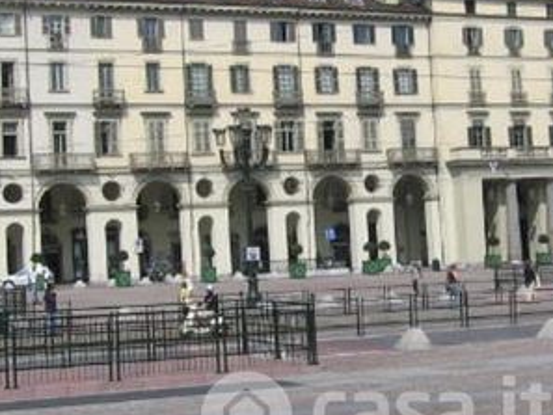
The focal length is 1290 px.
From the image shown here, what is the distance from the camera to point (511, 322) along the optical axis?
109ft

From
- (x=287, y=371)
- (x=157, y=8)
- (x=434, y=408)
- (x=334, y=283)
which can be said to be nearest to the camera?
(x=434, y=408)

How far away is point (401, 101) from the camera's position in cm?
7444

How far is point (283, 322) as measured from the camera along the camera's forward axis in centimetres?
2460

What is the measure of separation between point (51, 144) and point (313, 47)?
1585cm

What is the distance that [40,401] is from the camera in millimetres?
19299

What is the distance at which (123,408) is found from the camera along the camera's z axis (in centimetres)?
1781

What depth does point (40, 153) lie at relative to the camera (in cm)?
6665

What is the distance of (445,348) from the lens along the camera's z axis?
25.2 meters

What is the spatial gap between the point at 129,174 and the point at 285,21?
41.0 ft

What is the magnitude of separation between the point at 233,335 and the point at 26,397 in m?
5.58

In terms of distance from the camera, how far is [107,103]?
6780 cm

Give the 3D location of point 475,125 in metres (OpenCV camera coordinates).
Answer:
(11.80, -4.86, 75.62)

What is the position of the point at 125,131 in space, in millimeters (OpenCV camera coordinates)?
(-7906, -4026, 68507)

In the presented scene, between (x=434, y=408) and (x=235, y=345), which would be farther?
(x=235, y=345)

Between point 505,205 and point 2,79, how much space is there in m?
29.4

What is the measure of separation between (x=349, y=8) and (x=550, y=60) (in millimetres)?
13521

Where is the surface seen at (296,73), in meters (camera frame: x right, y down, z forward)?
(1.15, -7.53, 72.32)

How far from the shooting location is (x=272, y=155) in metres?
71.0

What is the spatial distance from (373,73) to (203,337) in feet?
170

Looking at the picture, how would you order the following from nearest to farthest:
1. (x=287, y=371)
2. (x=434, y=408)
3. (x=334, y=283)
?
(x=434, y=408), (x=287, y=371), (x=334, y=283)

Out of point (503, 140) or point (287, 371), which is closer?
point (287, 371)

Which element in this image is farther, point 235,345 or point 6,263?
point 6,263
